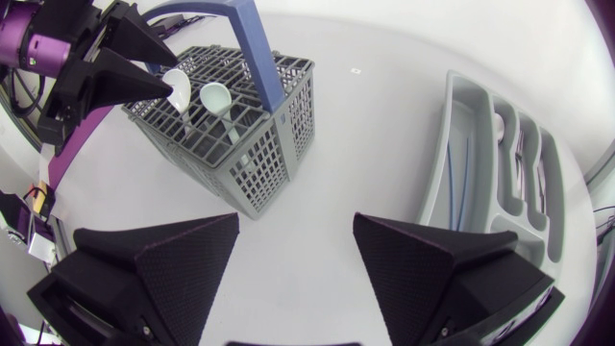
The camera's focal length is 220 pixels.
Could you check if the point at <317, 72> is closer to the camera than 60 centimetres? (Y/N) Y
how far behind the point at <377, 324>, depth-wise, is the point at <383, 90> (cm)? 18.4 centimetres
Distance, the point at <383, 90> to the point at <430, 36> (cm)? 32.5 centimetres
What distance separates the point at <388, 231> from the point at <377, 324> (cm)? 17.3 centimetres
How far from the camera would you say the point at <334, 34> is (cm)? 49.5 centimetres
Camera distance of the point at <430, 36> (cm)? 45.0 centimetres
